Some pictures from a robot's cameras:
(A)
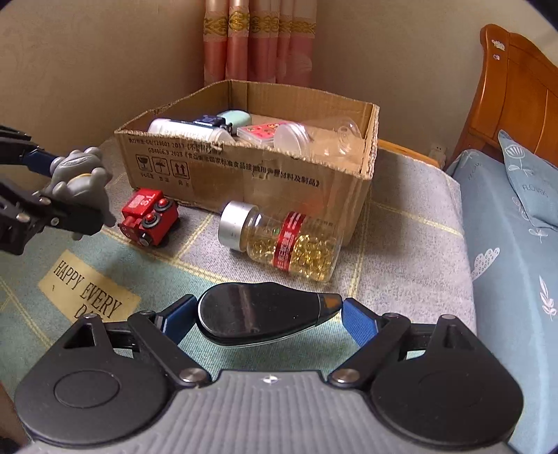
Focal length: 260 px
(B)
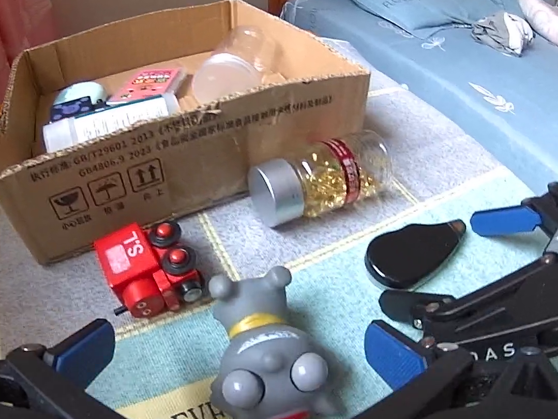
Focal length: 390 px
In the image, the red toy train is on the left.
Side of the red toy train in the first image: left.
